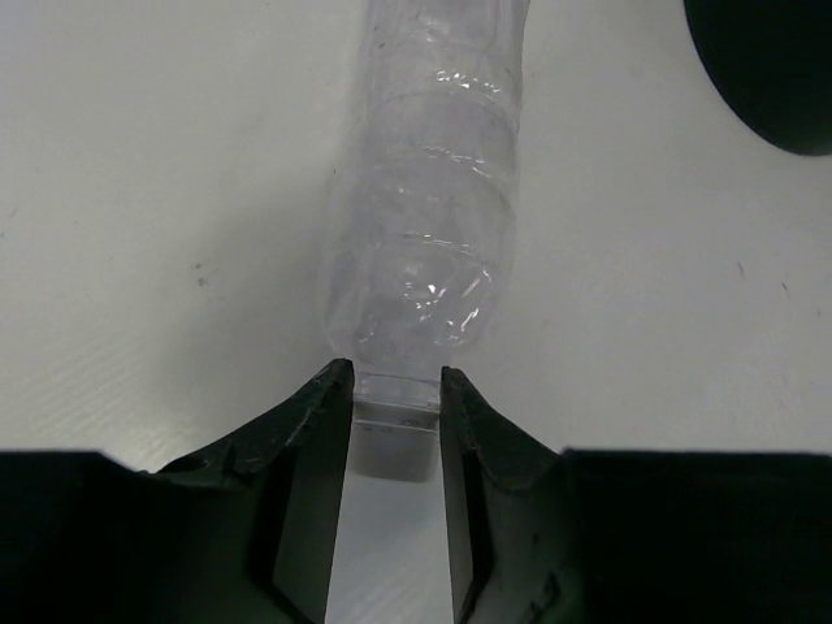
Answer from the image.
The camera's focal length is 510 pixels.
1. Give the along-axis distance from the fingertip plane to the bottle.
70 millimetres
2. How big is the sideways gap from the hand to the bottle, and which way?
7 millimetres right
